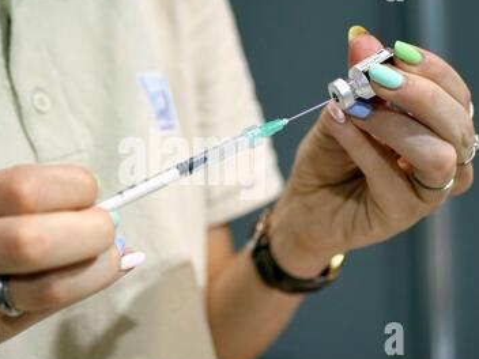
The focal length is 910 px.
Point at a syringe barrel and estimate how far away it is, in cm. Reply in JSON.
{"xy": [177, 172], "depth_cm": 44.0}
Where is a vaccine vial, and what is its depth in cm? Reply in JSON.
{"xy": [358, 80], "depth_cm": 41.8}
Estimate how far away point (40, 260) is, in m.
0.365
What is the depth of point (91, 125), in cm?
51.7
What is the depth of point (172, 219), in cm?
54.3
